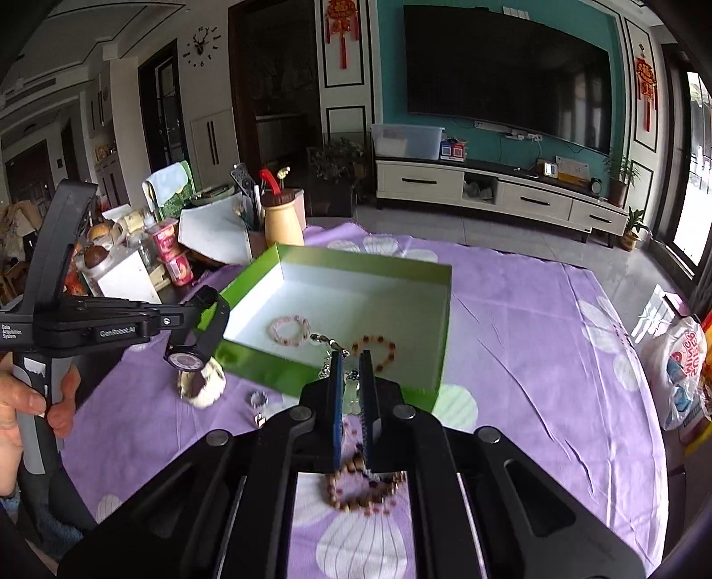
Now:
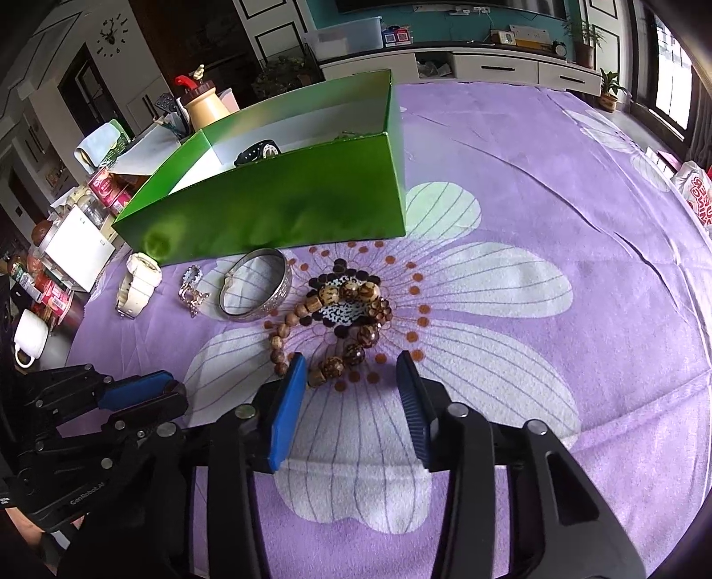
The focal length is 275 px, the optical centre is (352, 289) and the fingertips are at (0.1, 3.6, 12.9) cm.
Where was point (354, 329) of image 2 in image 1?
[382, 484]
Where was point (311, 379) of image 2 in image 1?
[350, 505]
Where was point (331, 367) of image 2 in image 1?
[366, 504]
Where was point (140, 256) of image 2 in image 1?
[211, 362]
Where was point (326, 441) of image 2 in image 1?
[353, 539]
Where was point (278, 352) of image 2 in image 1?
[332, 487]
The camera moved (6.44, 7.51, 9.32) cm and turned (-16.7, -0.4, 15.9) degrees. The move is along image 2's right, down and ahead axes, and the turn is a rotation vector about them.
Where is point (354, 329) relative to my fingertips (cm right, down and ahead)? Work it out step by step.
Match in image 1: (382, 484)
Lens distortion: too large to triangulate
Depth by eye: about 14.7 cm
Right of the camera = (x - centre x) * depth / focal length = (354 - 352) * 14.7 / 275 = 0.1 cm
Down from the camera = (y - centre y) * depth / focal length = (329 - 289) * 14.7 / 275 = 2.1 cm
From the fingertips = (right, down, depth) - fingertips = (0.1, 2.1, 14.7) - (0.1, 3.6, 12.9) = (0.0, -1.5, 1.8) cm
If I closed now, would that point be between the fingertips? no
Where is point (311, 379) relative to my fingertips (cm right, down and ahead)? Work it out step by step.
Match in image 1: (350, 505)
Lens distortion: too large to triangulate
Depth by eye: about 13.1 cm
Right of the camera: about -2.1 cm
Down from the camera: about 4.5 cm
From the fingertips = (right, down, depth) - fingertips = (-2.1, 4.5, 13.1) - (0.1, 3.6, 12.9) = (-2.2, 0.9, 0.2) cm
If I closed now, would that point be between the fingertips? maybe
